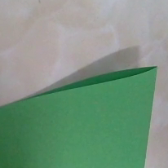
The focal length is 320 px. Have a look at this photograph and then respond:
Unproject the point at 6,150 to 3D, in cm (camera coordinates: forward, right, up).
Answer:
(7.6, -1.9, -1.6)

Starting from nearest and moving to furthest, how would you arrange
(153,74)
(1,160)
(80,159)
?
(1,160) < (80,159) < (153,74)

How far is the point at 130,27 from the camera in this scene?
11.2cm

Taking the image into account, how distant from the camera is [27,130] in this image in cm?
8.0

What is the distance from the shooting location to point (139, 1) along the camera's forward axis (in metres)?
0.113

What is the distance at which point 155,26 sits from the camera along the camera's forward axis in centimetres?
12.4

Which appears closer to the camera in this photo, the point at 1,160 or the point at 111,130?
the point at 1,160

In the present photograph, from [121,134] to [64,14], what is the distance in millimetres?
48

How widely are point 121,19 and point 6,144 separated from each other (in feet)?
0.181

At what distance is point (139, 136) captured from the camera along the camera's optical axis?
123mm

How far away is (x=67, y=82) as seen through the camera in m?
0.092

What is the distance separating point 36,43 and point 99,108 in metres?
0.032

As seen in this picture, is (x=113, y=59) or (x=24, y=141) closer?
(x=24, y=141)

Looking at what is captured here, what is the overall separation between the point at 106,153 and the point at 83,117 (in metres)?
0.020

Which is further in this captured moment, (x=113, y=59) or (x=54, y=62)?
(x=113, y=59)

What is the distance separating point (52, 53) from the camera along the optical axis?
8.5 cm

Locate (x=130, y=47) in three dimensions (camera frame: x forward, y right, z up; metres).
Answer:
(0.114, 0.015, 0.012)

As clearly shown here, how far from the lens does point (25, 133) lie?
0.263 feet

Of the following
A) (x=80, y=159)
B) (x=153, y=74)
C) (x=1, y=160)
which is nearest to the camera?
(x=1, y=160)

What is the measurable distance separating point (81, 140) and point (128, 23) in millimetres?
41

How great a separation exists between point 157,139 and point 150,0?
0.059 meters

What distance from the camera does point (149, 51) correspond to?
0.408 feet

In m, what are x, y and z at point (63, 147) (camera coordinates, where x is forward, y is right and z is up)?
(0.092, -0.006, -0.018)
